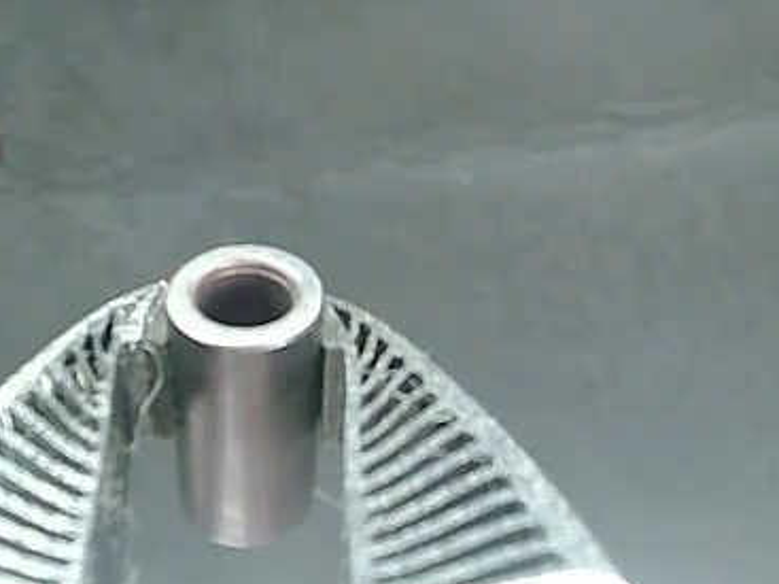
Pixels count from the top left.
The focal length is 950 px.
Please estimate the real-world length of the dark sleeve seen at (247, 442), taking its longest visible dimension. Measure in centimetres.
4.4 cm
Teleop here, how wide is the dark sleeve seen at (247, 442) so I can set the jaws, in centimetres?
2.1 cm
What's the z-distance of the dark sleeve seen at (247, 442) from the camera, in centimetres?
12.8 cm
